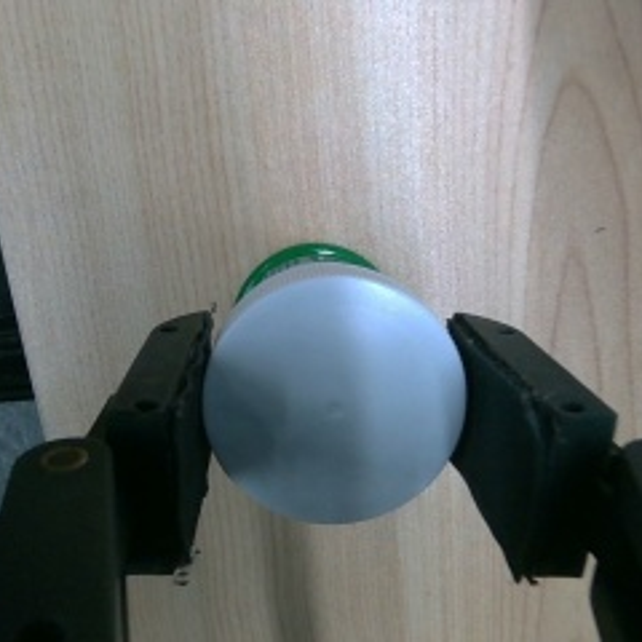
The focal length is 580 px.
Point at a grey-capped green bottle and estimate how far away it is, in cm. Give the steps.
Location: (330, 407)
Endpoints: (225, 324), (443, 469)
Size in pixels = √((443 - 225)² + (469 - 324)²) = 262 px
Actual size ≈ 3.8 cm
Distance = focal length × actual size / size in pixels = 580 × 3.8 / 262 = 8.4 cm
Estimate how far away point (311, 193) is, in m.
0.133
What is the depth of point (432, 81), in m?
0.127
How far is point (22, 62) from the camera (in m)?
0.127
